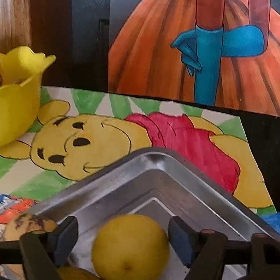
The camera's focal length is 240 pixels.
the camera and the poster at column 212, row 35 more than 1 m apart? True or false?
False
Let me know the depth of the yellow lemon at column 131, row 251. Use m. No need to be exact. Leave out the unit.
0.11
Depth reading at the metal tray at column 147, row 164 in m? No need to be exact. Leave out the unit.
0.26
